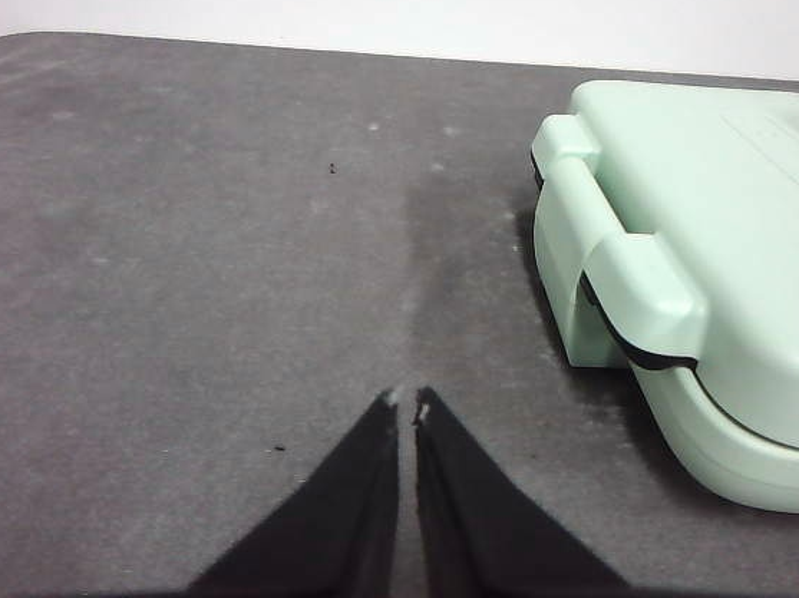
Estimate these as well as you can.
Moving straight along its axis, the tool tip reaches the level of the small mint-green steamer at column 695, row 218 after 0.135 m.
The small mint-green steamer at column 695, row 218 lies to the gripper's right.
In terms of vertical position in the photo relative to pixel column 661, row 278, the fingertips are further down.
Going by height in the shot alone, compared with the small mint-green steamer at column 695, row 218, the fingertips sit lower.
